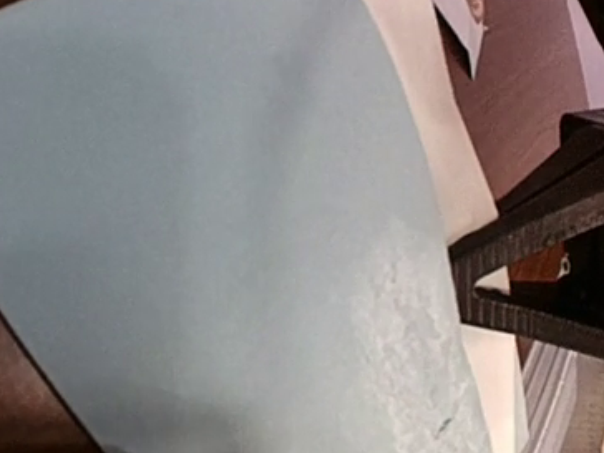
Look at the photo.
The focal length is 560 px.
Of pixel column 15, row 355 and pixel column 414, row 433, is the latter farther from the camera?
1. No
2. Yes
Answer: 2.
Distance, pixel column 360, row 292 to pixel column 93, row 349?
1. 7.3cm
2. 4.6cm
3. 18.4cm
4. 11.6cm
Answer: 1.
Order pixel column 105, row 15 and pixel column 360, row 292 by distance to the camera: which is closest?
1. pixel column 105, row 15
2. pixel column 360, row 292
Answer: 1.
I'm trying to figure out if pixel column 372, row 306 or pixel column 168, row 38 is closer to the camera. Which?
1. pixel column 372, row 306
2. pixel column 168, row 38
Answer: 2.
